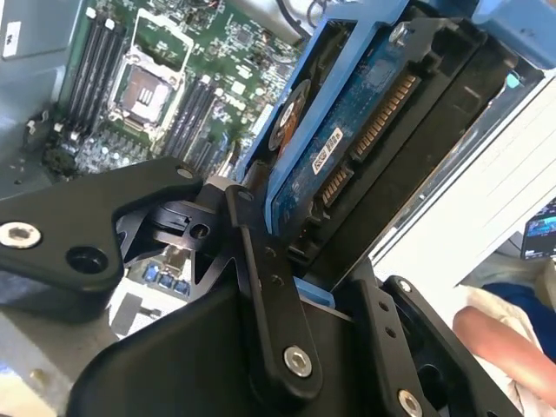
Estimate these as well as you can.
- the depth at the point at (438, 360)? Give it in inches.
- The camera is 3.7 inches from the point at (438, 360).
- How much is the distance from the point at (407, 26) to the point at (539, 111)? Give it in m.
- The distance is about 0.508 meters.
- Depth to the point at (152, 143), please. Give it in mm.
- Around 460 millimeters.
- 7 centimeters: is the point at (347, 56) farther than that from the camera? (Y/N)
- Y
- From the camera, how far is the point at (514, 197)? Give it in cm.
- It's 54.4 centimeters away.
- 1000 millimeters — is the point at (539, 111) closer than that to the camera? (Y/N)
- Y
